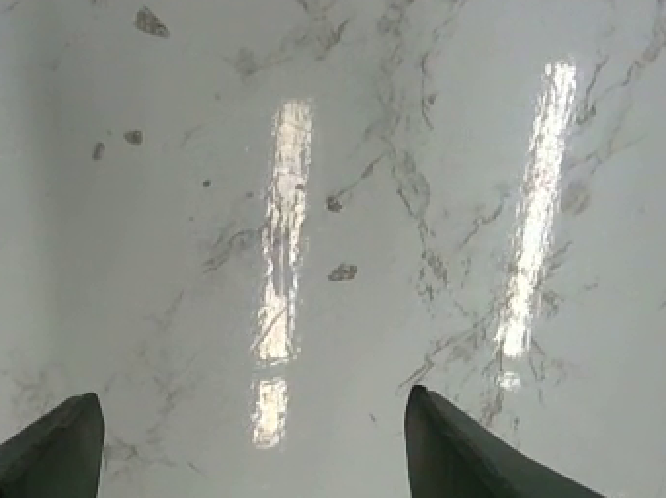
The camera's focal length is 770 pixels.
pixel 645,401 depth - 13.3 inches
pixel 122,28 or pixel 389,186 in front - pixel 122,28
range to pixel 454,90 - 10.6 inches
